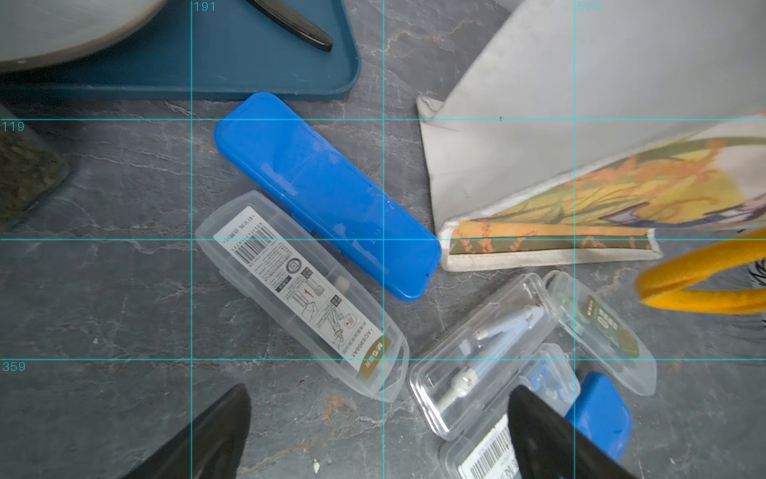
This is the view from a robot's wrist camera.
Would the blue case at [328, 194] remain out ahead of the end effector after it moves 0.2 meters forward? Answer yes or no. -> no
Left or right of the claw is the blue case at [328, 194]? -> left
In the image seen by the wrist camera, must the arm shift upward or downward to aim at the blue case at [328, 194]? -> up
